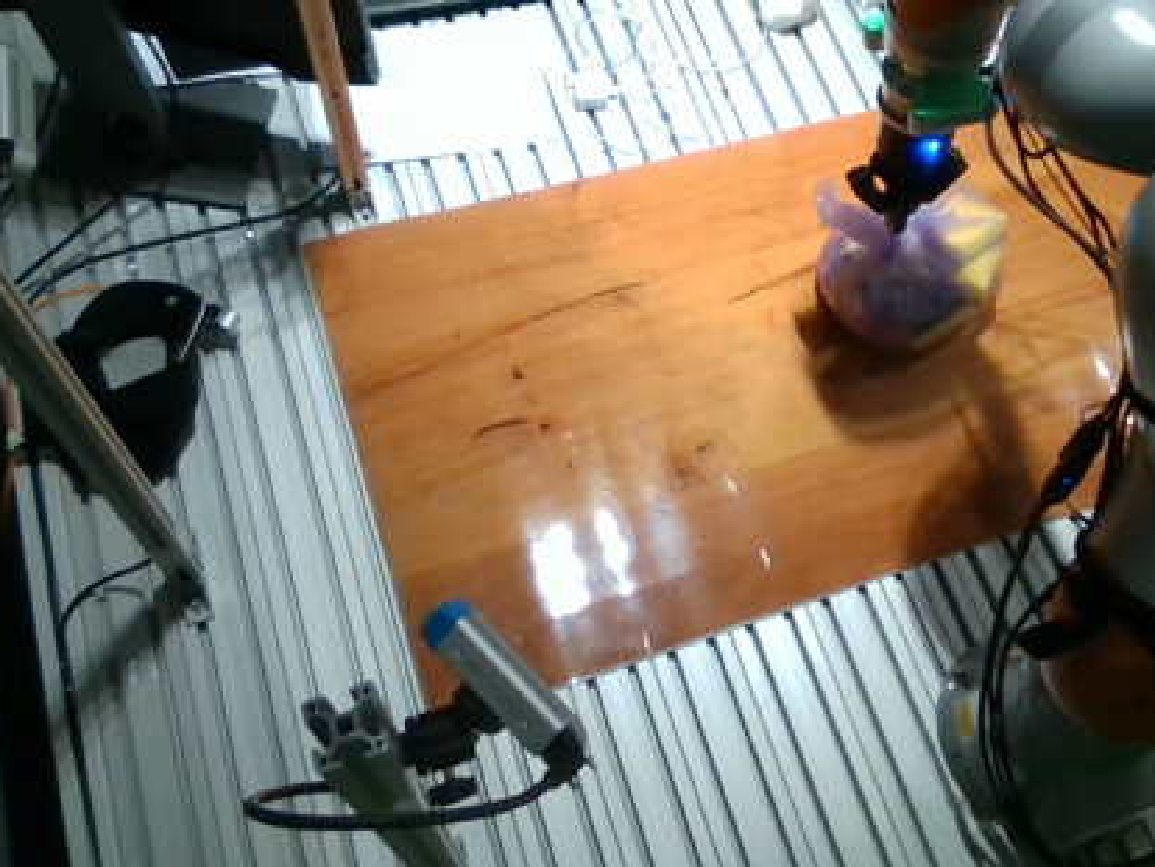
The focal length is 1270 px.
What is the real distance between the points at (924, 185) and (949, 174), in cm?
3.0
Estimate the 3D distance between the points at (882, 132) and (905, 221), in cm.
13.7
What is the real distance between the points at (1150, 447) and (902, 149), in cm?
43.8
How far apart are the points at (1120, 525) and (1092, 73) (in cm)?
32.8
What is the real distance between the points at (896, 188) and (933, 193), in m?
0.053
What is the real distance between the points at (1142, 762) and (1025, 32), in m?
0.567
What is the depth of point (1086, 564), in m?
0.961
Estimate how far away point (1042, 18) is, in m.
0.898
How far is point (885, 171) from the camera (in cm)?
125.7
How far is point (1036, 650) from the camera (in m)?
0.996
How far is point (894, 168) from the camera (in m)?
1.257
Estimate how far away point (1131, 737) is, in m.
0.967
